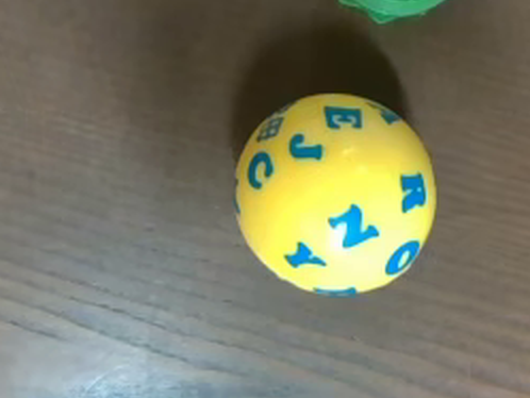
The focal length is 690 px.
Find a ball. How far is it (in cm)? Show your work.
Position in the image: (335, 192)
Edge pixels: (235, 194), (435, 194)
Apparent size = 435 − 235 = 200 px
Physical size ≈ 6.2 cm
Distance from the camera = focal length × physical size / apparent size = 690 × 6.2 / 200 = 21.4 cm
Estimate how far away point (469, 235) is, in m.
0.268
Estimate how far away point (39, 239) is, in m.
0.256
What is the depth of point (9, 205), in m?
0.254
